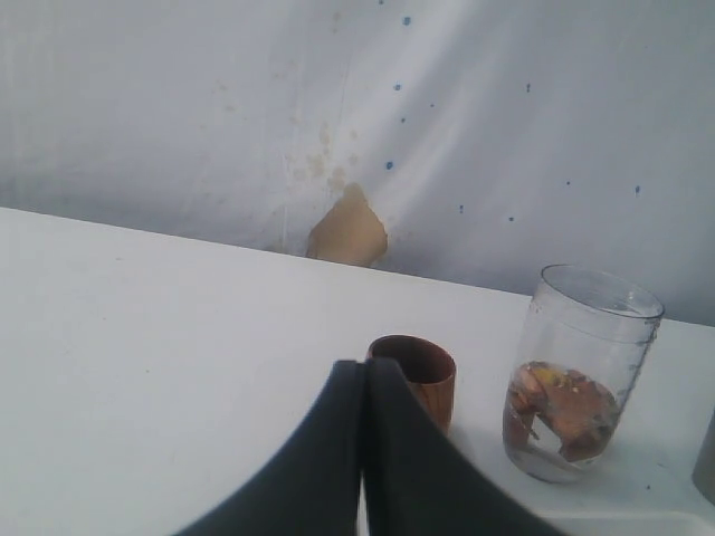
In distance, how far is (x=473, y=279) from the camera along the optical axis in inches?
31.64

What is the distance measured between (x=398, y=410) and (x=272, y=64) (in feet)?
2.27

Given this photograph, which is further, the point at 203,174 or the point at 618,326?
the point at 203,174

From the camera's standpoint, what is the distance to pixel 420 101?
0.72m

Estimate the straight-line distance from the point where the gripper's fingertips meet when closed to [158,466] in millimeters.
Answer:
306

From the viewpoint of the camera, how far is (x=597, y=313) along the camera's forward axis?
1.183 ft

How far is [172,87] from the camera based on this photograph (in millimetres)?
737

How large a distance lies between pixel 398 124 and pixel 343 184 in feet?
0.37

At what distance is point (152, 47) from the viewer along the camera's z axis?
0.72 m

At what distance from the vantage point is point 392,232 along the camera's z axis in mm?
785

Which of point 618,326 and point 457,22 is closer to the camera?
point 618,326

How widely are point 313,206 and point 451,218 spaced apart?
197mm

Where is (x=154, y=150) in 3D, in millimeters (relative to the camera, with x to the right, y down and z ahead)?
(-280, -130, 768)

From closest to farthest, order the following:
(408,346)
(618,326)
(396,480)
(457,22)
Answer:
(396,480), (618,326), (408,346), (457,22)

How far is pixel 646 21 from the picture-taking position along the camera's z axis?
67.6 centimetres

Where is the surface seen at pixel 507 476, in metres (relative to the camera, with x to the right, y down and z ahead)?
(0.114, 0.175, 0.417)

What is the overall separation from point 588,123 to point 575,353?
442 millimetres

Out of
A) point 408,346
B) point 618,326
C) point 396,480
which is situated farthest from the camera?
point 408,346

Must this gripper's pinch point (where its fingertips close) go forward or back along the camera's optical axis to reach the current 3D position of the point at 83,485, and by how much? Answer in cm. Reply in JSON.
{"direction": "forward", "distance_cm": 22.5}

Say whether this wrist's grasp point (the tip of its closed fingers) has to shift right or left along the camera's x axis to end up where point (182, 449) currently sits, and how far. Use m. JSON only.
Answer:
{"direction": "left", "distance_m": 0.123}

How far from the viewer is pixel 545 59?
2.289 feet

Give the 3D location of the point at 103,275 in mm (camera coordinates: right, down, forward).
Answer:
(-281, 35, 615)

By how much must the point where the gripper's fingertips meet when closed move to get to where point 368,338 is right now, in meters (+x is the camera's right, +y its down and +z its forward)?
(0.011, 0.068, 0.458)

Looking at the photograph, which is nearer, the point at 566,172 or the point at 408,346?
the point at 408,346

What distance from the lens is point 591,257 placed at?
0.78 meters

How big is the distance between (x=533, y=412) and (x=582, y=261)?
436mm

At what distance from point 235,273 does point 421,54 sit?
0.36 m
